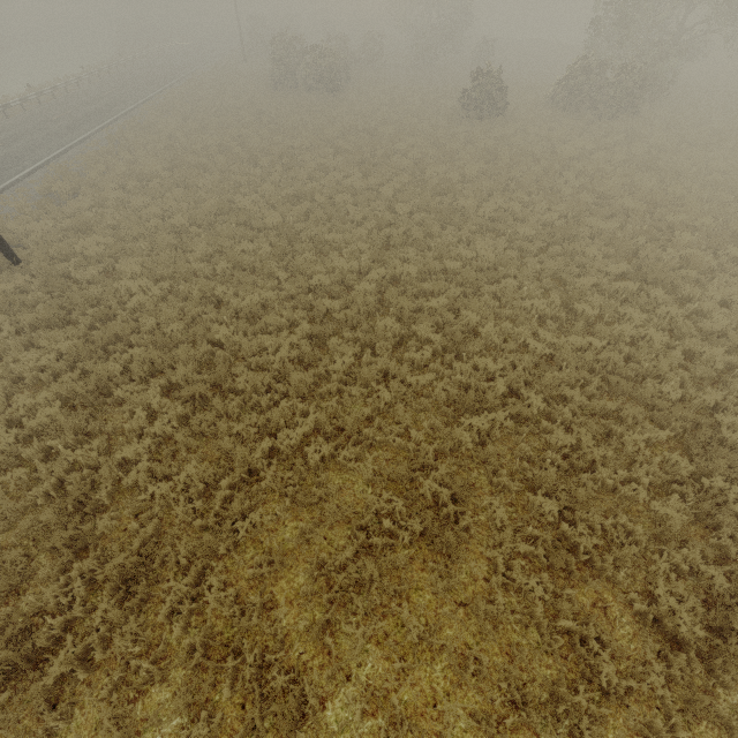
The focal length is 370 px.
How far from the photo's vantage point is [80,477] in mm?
6832

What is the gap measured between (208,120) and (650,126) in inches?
1057

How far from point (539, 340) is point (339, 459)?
20.1ft

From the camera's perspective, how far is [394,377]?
8766 millimetres

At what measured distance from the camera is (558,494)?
6.37 meters

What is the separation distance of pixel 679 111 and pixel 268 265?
28483mm

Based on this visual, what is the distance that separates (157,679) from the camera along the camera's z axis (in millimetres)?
4867

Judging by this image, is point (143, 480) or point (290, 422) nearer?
point (143, 480)

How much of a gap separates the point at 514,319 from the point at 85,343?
11.4 m

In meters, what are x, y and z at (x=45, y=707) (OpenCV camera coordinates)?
(-4.08, 4.27, 4.66)

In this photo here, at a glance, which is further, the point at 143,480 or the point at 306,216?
the point at 306,216

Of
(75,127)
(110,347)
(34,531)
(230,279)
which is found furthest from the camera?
(75,127)

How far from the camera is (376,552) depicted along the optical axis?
18.5 feet

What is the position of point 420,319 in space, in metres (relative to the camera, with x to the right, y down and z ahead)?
(1.34, -1.28, 9.61)

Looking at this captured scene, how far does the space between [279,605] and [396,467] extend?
2966mm

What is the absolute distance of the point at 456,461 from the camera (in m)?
7.12

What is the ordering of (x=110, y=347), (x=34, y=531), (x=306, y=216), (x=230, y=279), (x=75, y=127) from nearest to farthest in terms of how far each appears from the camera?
(x=34, y=531) < (x=110, y=347) < (x=230, y=279) < (x=306, y=216) < (x=75, y=127)

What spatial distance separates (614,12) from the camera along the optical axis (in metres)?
23.4

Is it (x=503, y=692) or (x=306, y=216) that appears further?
(x=306, y=216)

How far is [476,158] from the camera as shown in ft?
59.8
